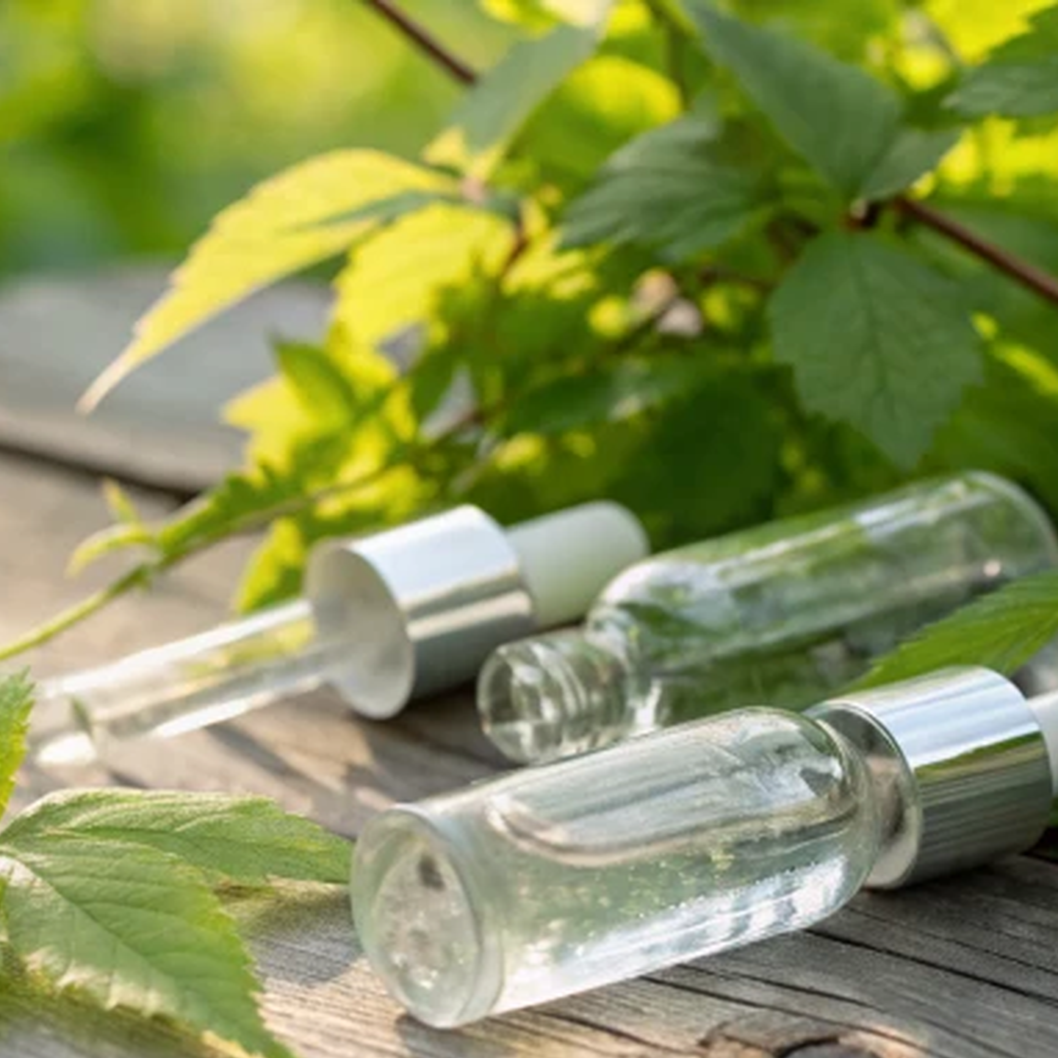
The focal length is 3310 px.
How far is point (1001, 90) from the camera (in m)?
0.43
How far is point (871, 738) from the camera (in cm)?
38.8
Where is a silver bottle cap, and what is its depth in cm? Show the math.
Location: (951, 768)
Endpoints: (901, 682), (998, 857)
Span in the image = √((998 - 901)² + (857 - 682)²) = 200 px
Real span ≈ 2.4 cm
Depth = focal length × real span / span in the image = 3310 × 2.4 / 200 = 39.7 cm
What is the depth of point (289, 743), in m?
0.46
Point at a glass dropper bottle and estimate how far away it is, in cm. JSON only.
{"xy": [721, 835], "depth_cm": 37.2}
